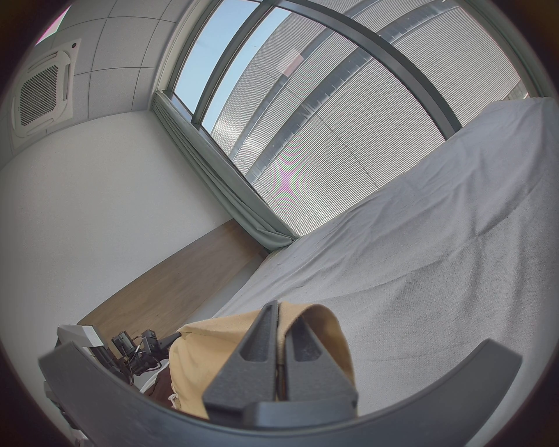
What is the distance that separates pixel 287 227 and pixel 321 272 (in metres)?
0.758

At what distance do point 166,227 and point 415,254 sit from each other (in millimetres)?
1349

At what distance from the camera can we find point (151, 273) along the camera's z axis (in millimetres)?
747

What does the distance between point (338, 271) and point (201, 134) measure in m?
1.565

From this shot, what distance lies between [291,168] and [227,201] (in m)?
0.610

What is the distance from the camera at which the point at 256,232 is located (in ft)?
4.029

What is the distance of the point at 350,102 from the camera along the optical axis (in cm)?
71.4

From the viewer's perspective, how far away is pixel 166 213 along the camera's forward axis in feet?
3.382

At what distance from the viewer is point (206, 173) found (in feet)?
4.112

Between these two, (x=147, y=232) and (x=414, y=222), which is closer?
(x=414, y=222)

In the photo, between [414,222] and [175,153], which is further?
[175,153]

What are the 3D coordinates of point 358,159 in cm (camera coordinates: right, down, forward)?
(49.8, -39.9, 83.7)

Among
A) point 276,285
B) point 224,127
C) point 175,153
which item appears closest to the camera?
point 276,285

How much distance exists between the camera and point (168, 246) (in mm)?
925

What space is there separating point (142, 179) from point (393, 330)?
169.0 centimetres

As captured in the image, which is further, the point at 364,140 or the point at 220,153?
the point at 220,153

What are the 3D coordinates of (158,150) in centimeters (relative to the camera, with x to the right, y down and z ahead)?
(-128.4, -78.1, 124.1)

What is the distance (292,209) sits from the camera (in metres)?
1.185

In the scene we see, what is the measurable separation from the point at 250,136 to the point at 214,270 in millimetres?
1072

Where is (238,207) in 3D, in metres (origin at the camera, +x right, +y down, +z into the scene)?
(-0.338, -0.139, 1.230)

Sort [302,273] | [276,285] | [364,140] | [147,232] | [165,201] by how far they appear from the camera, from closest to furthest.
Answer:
[302,273] → [276,285] → [364,140] → [147,232] → [165,201]

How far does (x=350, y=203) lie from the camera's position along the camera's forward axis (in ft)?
3.166

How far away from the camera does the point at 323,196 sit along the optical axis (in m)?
1.034
